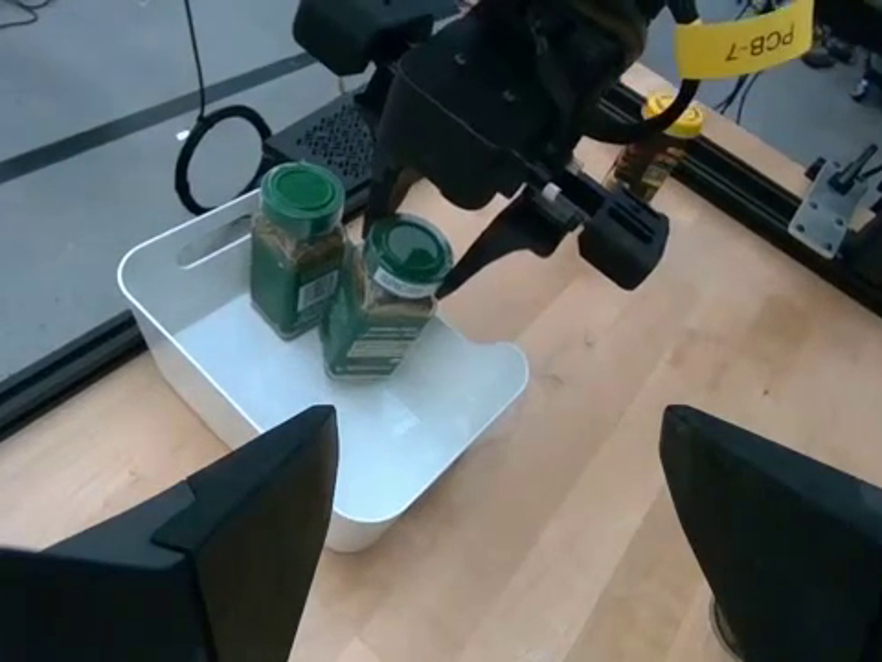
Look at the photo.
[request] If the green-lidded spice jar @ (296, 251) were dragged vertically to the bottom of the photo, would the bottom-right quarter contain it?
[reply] no
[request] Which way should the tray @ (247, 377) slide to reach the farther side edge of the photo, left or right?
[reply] right
